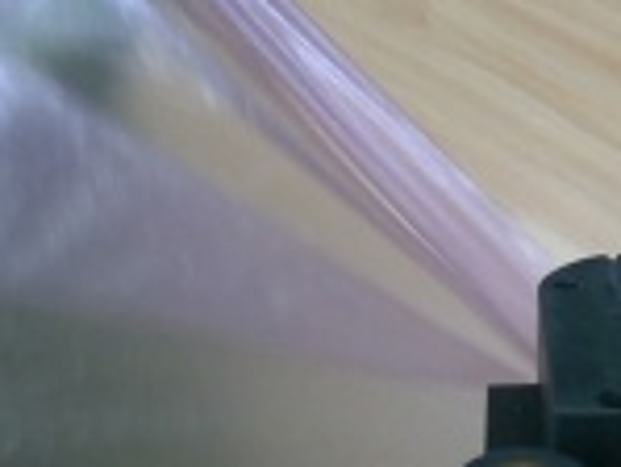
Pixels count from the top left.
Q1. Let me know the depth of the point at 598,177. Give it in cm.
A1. 34.6

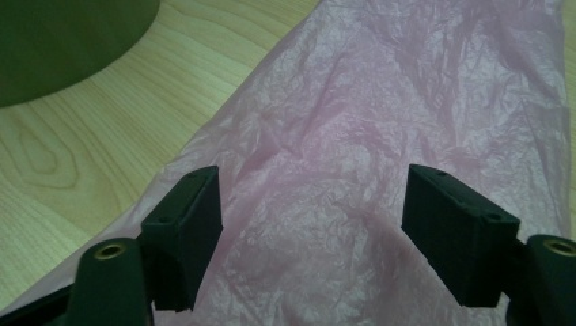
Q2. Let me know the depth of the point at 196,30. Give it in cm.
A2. 17.6

